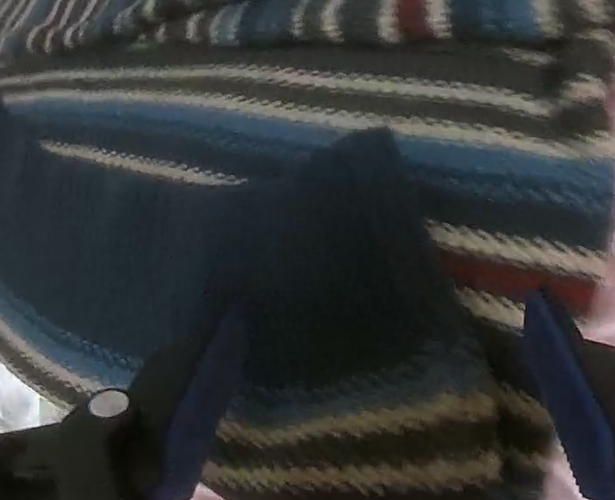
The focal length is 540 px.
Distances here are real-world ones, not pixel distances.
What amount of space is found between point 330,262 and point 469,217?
0.170 feet

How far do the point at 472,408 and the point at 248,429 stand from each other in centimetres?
8.3

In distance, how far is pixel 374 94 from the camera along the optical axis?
0.695ft

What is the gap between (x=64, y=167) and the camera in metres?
0.296

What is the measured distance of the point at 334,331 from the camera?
186 millimetres

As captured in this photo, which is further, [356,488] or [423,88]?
[423,88]

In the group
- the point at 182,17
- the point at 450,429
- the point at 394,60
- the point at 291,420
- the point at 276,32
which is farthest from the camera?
the point at 182,17

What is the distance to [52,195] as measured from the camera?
0.975 feet

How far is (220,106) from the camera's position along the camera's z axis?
24.9 cm

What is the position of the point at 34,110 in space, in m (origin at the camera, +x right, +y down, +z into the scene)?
(-0.191, -0.086, 0.329)

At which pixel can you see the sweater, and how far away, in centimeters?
(314, 86), 22.8 centimeters

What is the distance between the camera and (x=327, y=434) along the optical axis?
0.567 feet

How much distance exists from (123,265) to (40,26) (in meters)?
0.218

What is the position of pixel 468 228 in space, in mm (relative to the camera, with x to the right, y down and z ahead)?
(55, -7, 179)

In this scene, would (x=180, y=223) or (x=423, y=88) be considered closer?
(x=423, y=88)

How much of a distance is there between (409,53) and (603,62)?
0.080 meters

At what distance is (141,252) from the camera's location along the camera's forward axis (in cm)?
25.4

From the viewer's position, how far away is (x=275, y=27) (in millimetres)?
237
